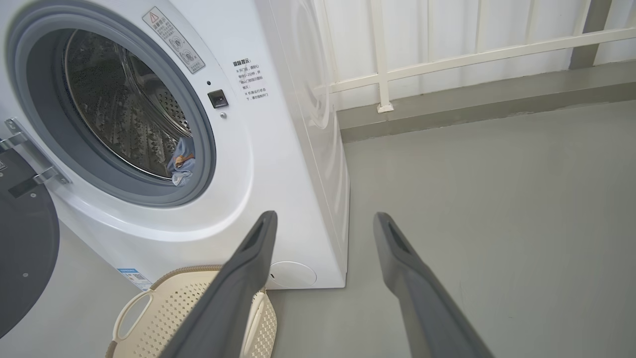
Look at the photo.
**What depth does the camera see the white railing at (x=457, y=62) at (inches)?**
Looks like 37 inches.

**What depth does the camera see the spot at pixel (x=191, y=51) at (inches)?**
Looks like 11 inches.

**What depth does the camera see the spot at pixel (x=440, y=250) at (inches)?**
Looks like 21 inches.

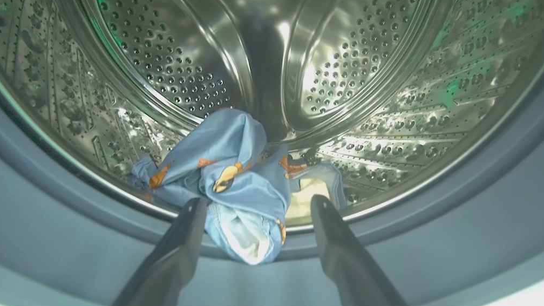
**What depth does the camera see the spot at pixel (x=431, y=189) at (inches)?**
Looks like 7 inches.

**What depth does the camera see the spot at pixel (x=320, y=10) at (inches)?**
Looks like 13 inches.

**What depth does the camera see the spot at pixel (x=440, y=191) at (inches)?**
Looks like 7 inches.

